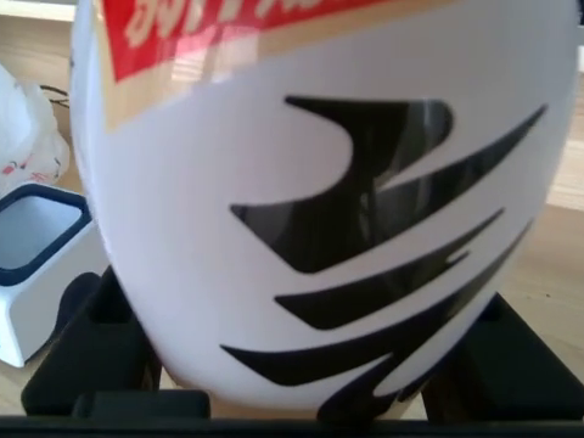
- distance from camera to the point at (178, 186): 5.0 cm
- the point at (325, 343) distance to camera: 6.2 cm
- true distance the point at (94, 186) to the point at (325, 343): 4.2 cm
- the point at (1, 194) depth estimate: 35.3 cm
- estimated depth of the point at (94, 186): 5.8 cm
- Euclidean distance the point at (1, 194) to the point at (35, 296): 17.7 cm
